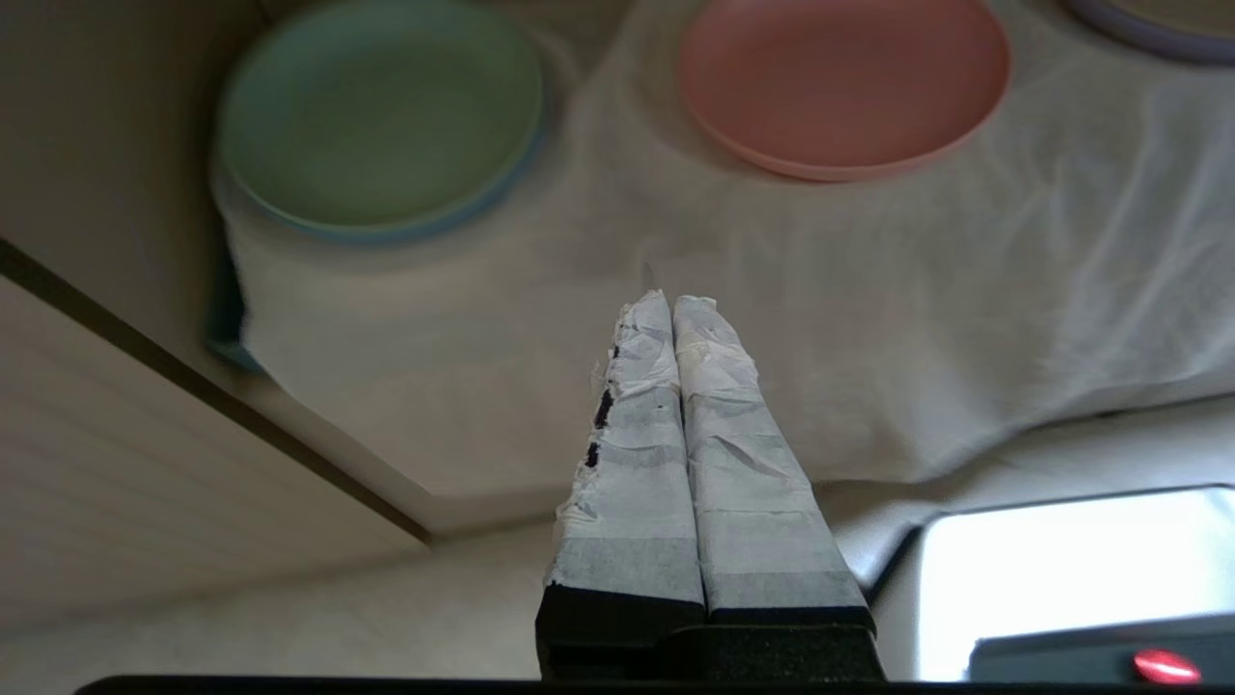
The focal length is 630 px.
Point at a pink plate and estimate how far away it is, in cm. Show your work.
Position in the image: (837, 88)
Edges: (681, 90), (1004, 90)
Span in pixels = 1004 - 681 = 323 px
Physical span ≈ 18.9 cm
Distance from the camera = focal length * physical span / span in pixels = 630 * 18.9 / 323 = 36.9 cm
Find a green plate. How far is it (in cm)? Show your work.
Position in the image: (379, 119)
Edges: (221, 118), (539, 118)
Span in pixels = 539 - 221 = 318 px
Physical span ≈ 19.4 cm
Distance from the camera = focal length * physical span / span in pixels = 630 * 19.4 / 318 = 38.4 cm
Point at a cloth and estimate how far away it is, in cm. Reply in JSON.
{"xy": [988, 295], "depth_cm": 40.2}
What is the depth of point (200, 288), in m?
0.38
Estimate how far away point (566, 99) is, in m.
0.42
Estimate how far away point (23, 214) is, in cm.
27.8
